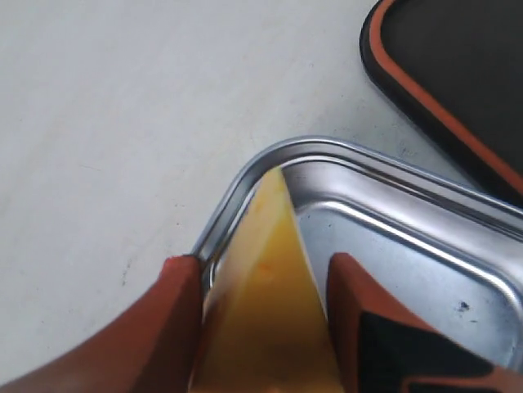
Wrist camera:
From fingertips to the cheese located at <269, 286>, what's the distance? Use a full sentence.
The gap from the gripper tips to the cheese located at <269, 286> is around 0.028 metres.
